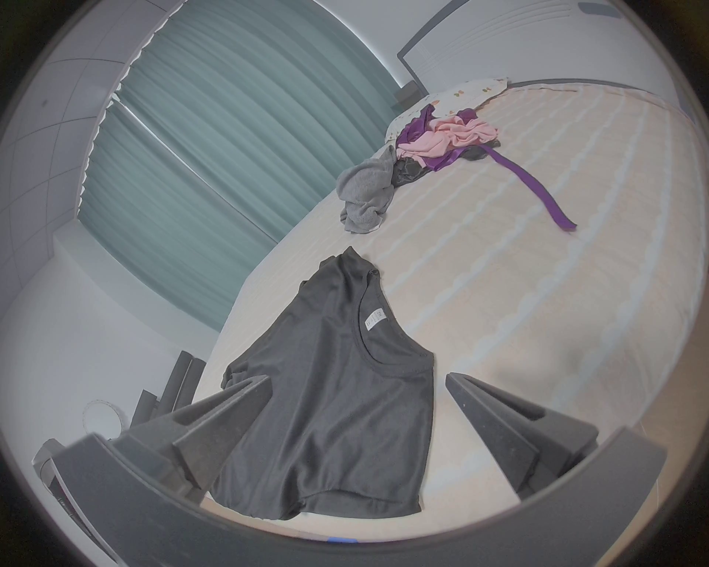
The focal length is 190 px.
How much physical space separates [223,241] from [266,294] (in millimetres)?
1366

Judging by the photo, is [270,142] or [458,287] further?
[270,142]

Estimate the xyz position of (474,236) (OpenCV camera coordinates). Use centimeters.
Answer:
(16.1, -6.2, 22.6)

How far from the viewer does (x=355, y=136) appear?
130.6 cm

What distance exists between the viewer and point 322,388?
24.0 cm

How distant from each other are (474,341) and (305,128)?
170.9 cm

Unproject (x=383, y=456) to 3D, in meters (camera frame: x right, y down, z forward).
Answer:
(0.027, 0.160, 0.139)

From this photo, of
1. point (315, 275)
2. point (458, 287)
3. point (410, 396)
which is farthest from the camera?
point (315, 275)

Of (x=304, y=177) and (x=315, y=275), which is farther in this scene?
(x=304, y=177)

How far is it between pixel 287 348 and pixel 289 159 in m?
1.538

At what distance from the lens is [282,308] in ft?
1.688

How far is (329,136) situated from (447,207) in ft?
4.812

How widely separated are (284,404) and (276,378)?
66 mm

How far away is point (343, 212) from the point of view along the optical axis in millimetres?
576

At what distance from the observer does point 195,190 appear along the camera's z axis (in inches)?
50.40

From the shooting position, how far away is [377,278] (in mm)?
299

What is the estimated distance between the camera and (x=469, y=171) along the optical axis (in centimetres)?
31.3

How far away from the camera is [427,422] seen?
13.9 cm

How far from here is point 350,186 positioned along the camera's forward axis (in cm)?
45.3

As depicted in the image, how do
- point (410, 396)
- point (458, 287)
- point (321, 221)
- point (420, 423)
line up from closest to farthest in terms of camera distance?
point (420, 423)
point (410, 396)
point (458, 287)
point (321, 221)

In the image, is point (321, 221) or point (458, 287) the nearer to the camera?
point (458, 287)

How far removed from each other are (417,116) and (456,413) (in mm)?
963

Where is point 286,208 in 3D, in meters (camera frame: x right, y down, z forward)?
(-0.595, -0.665, 1.566)
